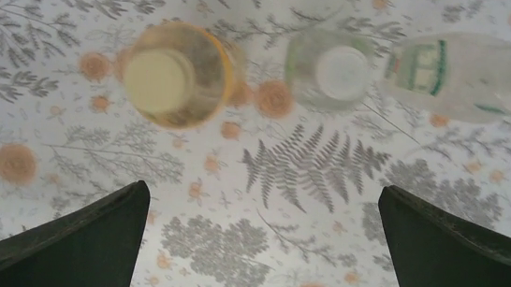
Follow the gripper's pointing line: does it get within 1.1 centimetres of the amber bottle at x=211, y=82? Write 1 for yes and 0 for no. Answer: 0
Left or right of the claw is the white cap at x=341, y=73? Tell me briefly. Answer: I'm going with right.
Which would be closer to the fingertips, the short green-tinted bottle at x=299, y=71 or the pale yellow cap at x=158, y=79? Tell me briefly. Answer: The answer is the pale yellow cap.
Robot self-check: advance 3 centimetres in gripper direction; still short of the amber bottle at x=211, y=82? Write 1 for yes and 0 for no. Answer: 1
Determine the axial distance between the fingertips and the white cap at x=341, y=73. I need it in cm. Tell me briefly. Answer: The white cap at x=341, y=73 is 9.4 centimetres ahead.
